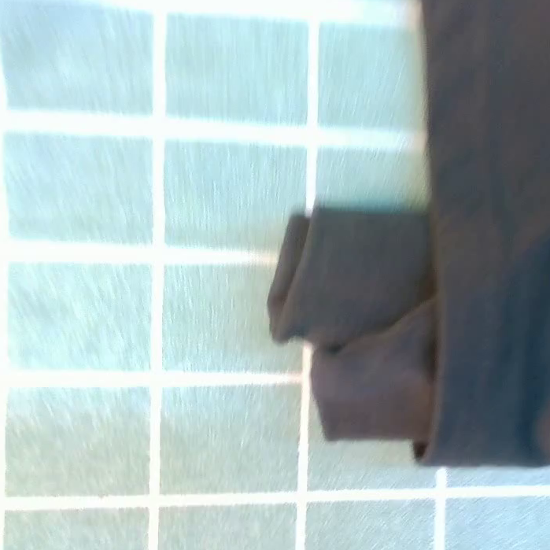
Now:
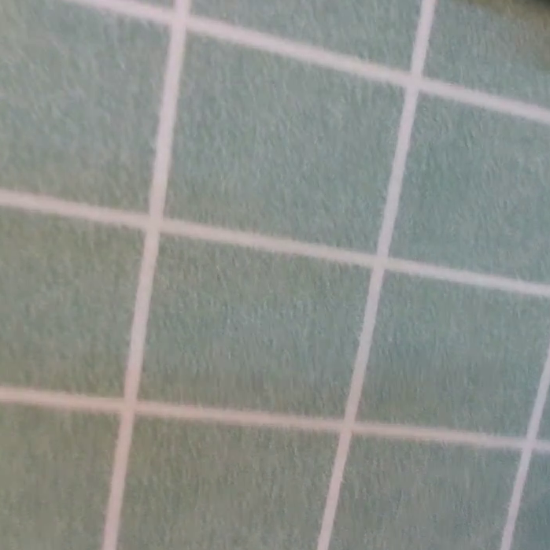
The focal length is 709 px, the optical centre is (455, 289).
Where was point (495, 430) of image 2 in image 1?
out of view
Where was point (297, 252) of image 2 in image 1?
out of view
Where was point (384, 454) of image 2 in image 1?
out of view
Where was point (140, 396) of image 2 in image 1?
out of view
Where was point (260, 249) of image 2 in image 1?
out of view
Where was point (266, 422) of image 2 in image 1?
out of view
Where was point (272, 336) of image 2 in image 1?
out of view
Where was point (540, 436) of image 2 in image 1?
out of view
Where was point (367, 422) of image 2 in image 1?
out of view
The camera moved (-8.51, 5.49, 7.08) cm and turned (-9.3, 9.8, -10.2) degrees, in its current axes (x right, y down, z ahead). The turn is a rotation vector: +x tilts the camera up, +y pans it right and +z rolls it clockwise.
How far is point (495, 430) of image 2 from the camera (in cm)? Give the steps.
Match in image 1: out of view, so can't triangulate
Depth by eye ≈ 18.4 cm
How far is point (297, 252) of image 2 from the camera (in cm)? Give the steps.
Match in image 1: out of view, so can't triangulate
Depth by eye ≈ 15.8 cm
